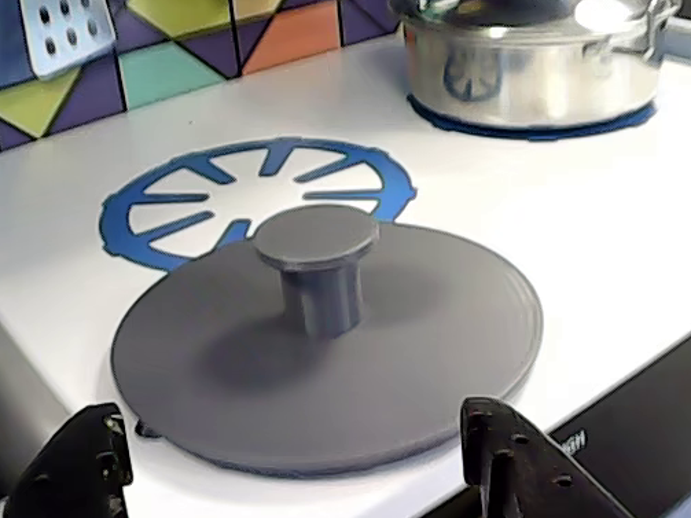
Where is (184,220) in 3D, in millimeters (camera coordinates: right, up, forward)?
(-46, 11, 257)

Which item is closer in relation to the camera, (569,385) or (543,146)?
(569,385)

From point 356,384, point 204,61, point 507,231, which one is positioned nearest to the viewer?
point 356,384

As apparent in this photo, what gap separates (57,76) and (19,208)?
0.079 meters

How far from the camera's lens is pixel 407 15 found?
0.307 m

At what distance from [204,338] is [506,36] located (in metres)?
0.145

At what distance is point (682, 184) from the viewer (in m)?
0.250

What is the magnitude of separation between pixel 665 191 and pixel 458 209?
0.059 m

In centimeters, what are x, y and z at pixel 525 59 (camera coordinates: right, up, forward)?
(5.6, 6.2, 27.7)

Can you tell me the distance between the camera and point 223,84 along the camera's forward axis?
376mm

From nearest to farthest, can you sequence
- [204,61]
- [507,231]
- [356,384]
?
1. [356,384]
2. [507,231]
3. [204,61]

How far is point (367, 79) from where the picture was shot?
0.364m

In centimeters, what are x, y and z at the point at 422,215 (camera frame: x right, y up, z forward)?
(2.1, 1.2, 24.6)

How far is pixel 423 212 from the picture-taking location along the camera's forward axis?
248 millimetres

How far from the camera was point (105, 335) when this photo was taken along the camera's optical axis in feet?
0.675

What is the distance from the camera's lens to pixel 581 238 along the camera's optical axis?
0.227 metres

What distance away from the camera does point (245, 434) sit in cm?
16.1

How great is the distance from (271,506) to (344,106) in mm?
209

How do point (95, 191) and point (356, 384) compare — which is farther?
point (95, 191)

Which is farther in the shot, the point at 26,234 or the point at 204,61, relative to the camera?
the point at 204,61

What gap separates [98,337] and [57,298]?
25 millimetres

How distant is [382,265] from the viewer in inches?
8.26

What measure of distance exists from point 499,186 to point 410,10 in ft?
0.285
